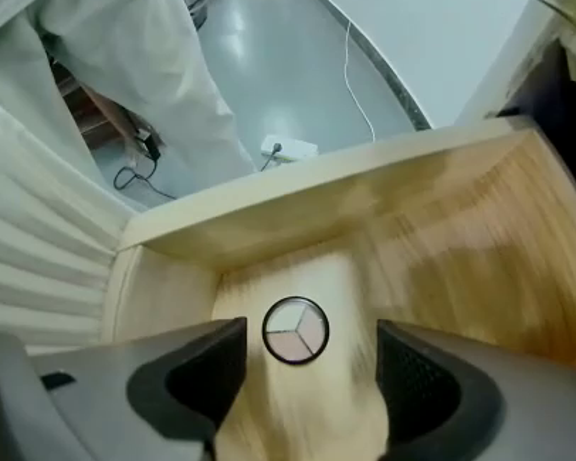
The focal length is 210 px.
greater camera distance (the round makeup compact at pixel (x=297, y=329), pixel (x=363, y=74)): pixel (x=363, y=74)
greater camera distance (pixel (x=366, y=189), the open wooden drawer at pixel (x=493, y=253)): open wooden drawer at pixel (x=493, y=253)
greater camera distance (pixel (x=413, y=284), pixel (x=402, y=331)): pixel (x=413, y=284)
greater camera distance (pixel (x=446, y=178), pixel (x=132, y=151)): pixel (x=132, y=151)
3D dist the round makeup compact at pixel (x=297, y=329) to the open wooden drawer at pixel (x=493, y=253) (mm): 198
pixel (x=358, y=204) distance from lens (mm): 132
